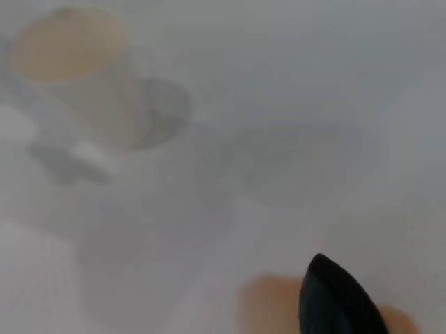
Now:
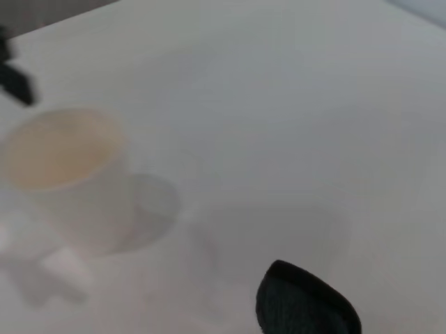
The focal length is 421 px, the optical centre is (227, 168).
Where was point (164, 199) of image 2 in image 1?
[186, 106]
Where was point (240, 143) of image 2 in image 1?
[262, 52]
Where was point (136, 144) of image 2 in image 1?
[159, 54]
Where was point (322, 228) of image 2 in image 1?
[337, 133]
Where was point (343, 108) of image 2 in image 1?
[369, 14]
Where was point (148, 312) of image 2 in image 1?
[171, 204]
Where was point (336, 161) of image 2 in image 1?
[357, 68]
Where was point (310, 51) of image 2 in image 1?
out of view
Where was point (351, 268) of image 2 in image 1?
[362, 170]
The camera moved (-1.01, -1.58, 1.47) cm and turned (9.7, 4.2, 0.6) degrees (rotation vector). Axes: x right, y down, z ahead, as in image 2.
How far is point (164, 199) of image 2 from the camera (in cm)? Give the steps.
Match in image 1: (186, 106)
Lens distortion: small
Without the rotation = (186, 106) rotated by (-9.7, -4.2, -0.6) degrees = (155, 178)
Shift in y = 178 - 199 = -21 px
Pixels from centre = 178 - 168 = 10 px
Depth = (focal length * move down - pixels from centre * move ahead) / shift = (421 * (-1.58) - 10 * 1.47) / (-21) = (-665.18 - 14.7) / (-21) = -679.88 / (-21) = 32.4 cm
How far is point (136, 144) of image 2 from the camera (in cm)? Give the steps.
Match in image 1: (159, 54)
Lens distortion: small
Without the rotation = (159, 54) rotated by (-9.7, -4.2, -0.6) degrees = (129, 128)
Shift in y = 128 - 144 = -16 px
Pixels from centre = 128 - 168 = -40 px
Depth = (focal length * move down - pixels from centre * move ahead) / shift = (421 * (-1.58) - (-40) * 1.47) / (-16) = (-665.18 - (-58.8)) / (-16) = -606.38 / (-16) = 37.9 cm
